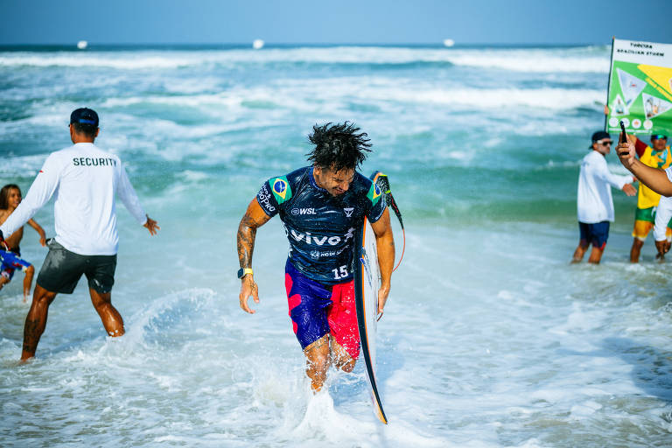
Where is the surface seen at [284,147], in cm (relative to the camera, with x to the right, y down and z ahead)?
(-147, -219, 1653)

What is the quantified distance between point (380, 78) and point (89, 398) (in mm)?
26077

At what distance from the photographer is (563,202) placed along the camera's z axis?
12.5 meters

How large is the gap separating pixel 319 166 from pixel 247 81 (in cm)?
2485

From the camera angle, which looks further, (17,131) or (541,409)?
(17,131)

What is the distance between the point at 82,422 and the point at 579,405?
349 cm

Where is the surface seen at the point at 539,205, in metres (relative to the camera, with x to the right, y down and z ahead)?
(4.32, -0.40, 12.24)

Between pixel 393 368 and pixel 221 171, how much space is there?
10.4 m

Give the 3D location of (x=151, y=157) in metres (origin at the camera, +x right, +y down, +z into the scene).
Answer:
(-4.94, -1.77, 15.48)

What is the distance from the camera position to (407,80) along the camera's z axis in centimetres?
2784

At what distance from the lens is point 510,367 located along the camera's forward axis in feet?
16.2

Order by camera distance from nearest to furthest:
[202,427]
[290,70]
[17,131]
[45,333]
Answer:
[202,427], [45,333], [17,131], [290,70]

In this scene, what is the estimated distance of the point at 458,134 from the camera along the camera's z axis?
18.3 meters

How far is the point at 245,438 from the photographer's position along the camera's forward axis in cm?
379

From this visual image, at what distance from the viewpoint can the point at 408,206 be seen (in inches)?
479

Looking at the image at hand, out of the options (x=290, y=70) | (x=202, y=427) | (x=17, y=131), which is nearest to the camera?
(x=202, y=427)

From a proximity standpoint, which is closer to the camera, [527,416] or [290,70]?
[527,416]

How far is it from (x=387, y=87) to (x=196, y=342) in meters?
22.0

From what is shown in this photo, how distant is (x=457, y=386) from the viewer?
15.1 ft

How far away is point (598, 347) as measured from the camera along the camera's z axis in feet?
17.2

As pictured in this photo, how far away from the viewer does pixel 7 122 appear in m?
18.9

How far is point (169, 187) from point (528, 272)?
27.6ft

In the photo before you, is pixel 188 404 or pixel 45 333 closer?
pixel 188 404
